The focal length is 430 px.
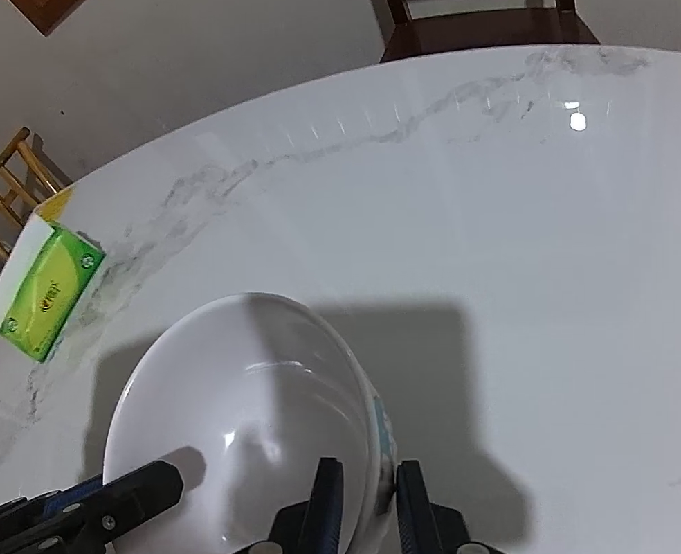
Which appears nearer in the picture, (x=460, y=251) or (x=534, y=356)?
(x=534, y=356)

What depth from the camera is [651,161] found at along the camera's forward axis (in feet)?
0.691

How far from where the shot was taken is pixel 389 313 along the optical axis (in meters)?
0.226

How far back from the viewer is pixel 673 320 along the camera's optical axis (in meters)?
0.161

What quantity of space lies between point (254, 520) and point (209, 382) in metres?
0.060

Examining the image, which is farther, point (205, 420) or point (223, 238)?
point (223, 238)

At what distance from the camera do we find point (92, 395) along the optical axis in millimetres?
301

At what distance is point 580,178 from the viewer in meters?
0.224

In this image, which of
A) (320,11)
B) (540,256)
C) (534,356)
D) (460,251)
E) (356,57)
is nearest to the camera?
(534,356)

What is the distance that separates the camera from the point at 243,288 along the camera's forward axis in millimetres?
282

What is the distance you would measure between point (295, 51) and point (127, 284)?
0.798 metres

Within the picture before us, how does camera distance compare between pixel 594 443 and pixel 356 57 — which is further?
pixel 356 57

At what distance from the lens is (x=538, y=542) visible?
0.451 ft

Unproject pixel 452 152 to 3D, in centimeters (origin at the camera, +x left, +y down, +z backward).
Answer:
(-7.3, -8.6, -27.3)

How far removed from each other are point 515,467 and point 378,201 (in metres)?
0.181

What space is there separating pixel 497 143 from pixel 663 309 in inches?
5.94

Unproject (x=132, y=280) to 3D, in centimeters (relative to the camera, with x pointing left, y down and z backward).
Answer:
(18.6, -0.3, -35.1)

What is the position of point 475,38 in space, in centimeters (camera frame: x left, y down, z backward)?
(-22.0, -42.5, -63.0)

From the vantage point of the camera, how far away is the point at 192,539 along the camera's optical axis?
0.139m

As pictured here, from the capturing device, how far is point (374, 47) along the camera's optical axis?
0.895 m

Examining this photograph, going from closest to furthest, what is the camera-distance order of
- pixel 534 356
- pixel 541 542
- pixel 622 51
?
1. pixel 541 542
2. pixel 534 356
3. pixel 622 51

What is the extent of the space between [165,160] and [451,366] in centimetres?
40.3

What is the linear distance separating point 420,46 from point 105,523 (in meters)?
0.774
